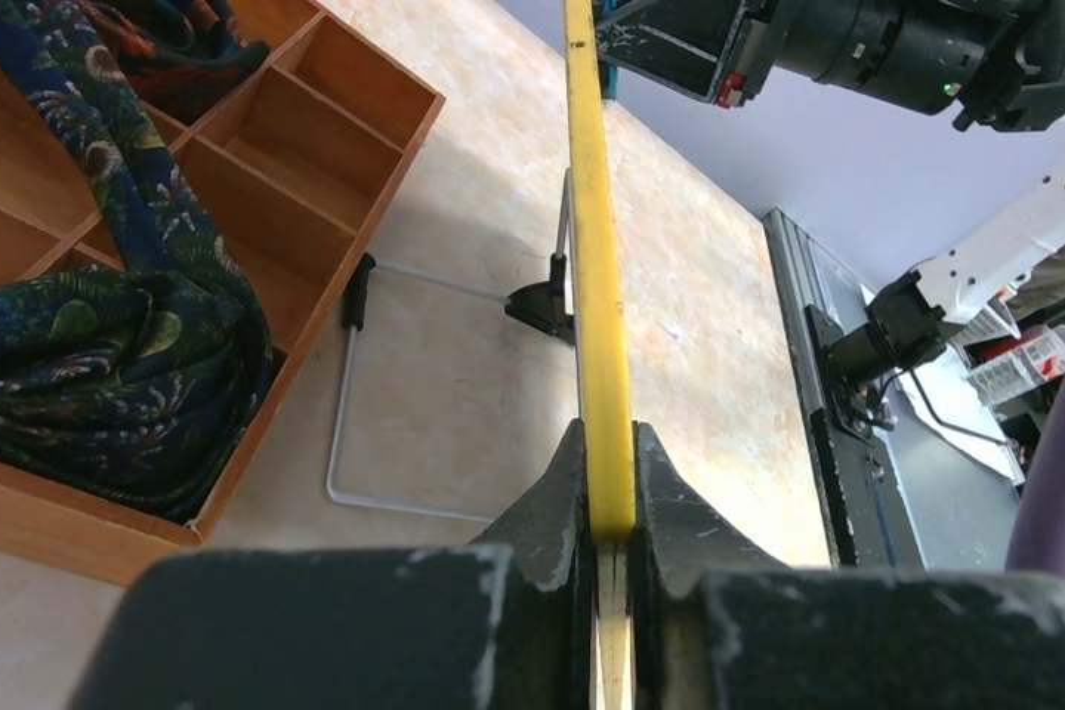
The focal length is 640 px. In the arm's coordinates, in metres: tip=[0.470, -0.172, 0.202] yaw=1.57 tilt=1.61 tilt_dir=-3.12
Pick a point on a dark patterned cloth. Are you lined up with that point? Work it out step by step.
Dark patterned cloth: at (159, 48)
Going straight down, the gripper lands at: (355, 651)
Offset right in the picture ≈ -0.163 m
Offset up in the picture ≈ 0.182 m
Picture right, in the arm's axes = (cos(yaw), sin(yaw)) = (cos(1.57), sin(1.57)) = (0.001, 1.000)
Picture up, in the arm's axes = (-sin(yaw), cos(yaw)) = (-1.000, 0.001)
Move = offset right × picture right + offset up × picture up = -0.163 × (0.001, 1.000) + 0.182 × (-1.000, 0.001) = (-0.182, -0.163) m
Goal = tip + move = (0.470, -0.172) + (-0.182, -0.163) = (0.288, -0.335) m
Length of the move = √((-0.182)² + (-0.163)²) = 0.244 m
Lined up (within 0.02 m)? 0.244 ≥ 0.02, so no
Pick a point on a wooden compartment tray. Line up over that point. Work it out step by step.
Wooden compartment tray: at (293, 156)
Going straight down, the gripper lands at: (355, 651)
Offset right in the picture ≈ -0.112 m
Offset up in the picture ≈ 0.248 m
Picture right, in the arm's axes = (cos(yaw), sin(yaw)) = (cos(1.57), sin(1.57)) = (0.001, 1.000)
Picture up, in the arm's axes = (-sin(yaw), cos(yaw)) = (-1.000, 0.001)
Move = offset right × picture right + offset up × picture up = -0.112 × (0.001, 1.000) + 0.248 × (-1.000, 0.001) = (-0.248, -0.112) m
Goal = tip + move = (0.470, -0.172) + (-0.248, -0.112) = (0.222, -0.284) m
Length of the move = √((-0.248)² + (-0.112)²) = 0.272 m
Already lined up (within 0.02 m)? 0.272 ≥ 0.02, so no
